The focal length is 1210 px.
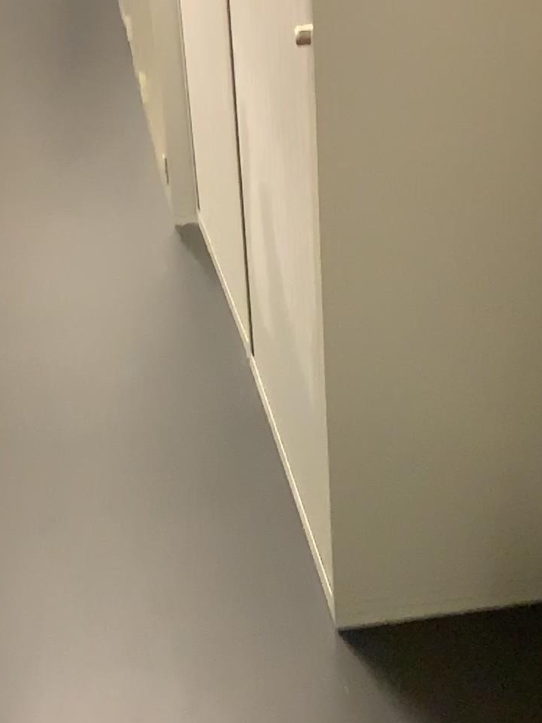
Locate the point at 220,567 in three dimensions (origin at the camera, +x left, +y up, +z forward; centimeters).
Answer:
(9, -37, 219)

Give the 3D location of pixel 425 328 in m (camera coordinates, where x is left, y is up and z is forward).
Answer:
(-0.23, 0.05, 1.81)

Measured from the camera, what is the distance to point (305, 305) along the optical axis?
2010 mm

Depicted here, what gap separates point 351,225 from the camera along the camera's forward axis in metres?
1.72

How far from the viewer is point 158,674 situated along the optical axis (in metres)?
1.94

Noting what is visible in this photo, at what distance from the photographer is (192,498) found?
7.82 feet

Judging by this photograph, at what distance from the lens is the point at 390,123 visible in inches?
65.6

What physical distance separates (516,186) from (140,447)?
44.1 inches

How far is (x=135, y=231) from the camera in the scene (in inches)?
146

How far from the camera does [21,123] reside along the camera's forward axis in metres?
4.80

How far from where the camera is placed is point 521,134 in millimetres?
1700

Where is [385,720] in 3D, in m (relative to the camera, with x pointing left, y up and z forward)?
(-0.18, -0.55, 1.82)

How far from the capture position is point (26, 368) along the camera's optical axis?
293 cm
